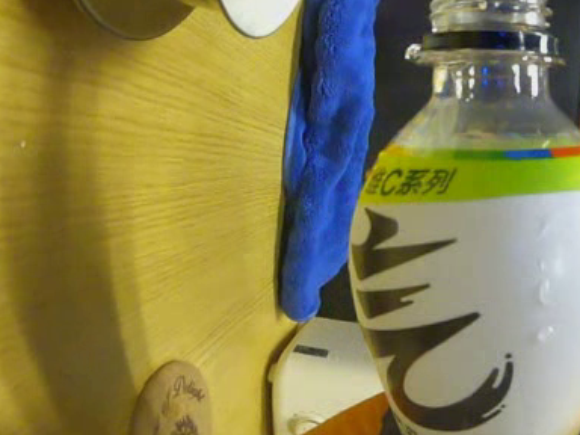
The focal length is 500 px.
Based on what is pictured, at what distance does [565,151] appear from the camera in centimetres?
8.0

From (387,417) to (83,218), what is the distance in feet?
0.476

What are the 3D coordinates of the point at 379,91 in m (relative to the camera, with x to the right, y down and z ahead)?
(0.126, -0.210, 0.685)

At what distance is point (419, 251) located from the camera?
8.4 centimetres

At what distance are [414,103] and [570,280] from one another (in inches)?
25.28

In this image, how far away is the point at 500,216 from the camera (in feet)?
0.253

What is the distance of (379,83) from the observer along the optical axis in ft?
2.242

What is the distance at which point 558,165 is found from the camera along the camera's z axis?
0.079 m

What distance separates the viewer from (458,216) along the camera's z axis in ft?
0.262

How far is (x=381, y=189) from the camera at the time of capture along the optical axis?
9.2 centimetres

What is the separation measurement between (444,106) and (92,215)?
0.161 metres

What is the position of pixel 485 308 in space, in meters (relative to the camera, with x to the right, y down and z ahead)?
(0.033, 0.019, 0.079)

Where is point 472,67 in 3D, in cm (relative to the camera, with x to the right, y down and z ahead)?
(3.6, -3.6, 9.0)

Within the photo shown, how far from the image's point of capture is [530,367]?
0.080m

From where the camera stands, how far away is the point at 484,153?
8.2 cm

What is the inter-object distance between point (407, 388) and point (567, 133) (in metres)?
0.070

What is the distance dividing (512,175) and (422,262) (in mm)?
24
